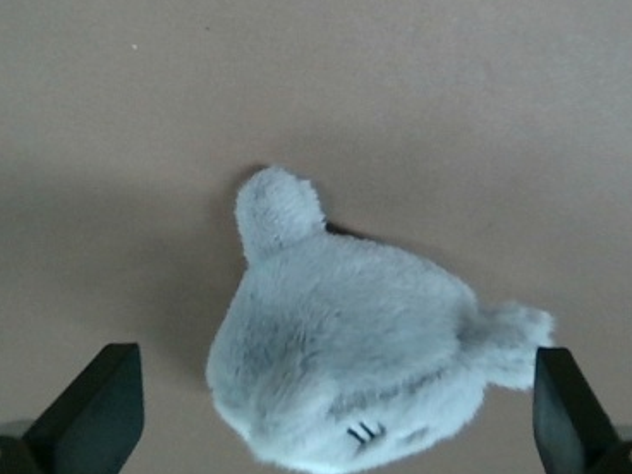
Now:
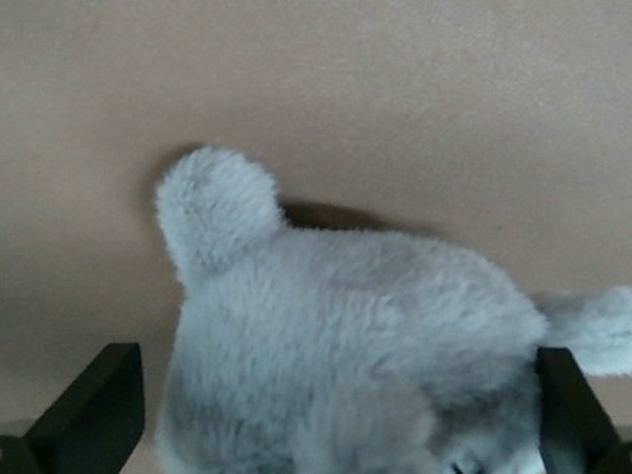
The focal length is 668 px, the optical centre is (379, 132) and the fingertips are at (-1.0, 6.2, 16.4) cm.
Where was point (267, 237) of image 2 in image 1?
[296, 240]
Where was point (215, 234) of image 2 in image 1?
[263, 232]
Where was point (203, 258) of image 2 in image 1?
[256, 246]
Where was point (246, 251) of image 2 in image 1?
[281, 248]
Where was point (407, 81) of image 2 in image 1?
[420, 117]
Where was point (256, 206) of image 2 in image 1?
[294, 216]
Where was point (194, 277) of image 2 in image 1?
[252, 256]
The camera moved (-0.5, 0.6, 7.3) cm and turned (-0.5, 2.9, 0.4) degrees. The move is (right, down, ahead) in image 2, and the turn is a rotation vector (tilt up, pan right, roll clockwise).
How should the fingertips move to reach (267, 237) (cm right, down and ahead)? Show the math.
Match in image 1: (296, 240)
Lens distortion: too large to triangulate
Estimated depth: about 16.4 cm
Right of the camera = (x - centre x) * depth / focal length = (267 - 379) * 16.4 / 668 = -2.7 cm
Down from the camera = (y - centre y) * depth / focal length = (237 - 132) * 16.4 / 668 = 2.6 cm
Offset = (right, down, depth) - fingertips = (-2.7, 2.6, 16.4) - (-1.0, 6.2, 16.4) = (-1.7, -3.6, 0.0) cm
Would closing now pinch that exact spot? no
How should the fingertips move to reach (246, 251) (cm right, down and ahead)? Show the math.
Match in image 1: (281, 248)
Lens distortion: small
With the camera's turn undone = (281, 248) rotated by (0.5, -2.9, -0.4) degrees = (247, 244)
Disparity in y = 244 - 251 = -7 px, too small to triangulate
Estimated depth: about 15.8 cm
Right of the camera = (x - centre x) * depth / focal length = (246 - 379) * 15.8 / 668 = -3.1 cm
Down from the camera = (y - centre y) * depth / focal length = (251 - 132) * 15.8 / 668 = 2.8 cm
Offset = (right, down, depth) - fingertips = (-3.1, 2.8, 15.8) - (-1.0, 6.2, 16.4) = (-2.1, -3.4, -0.6) cm
Would closing now pinch that exact spot? no
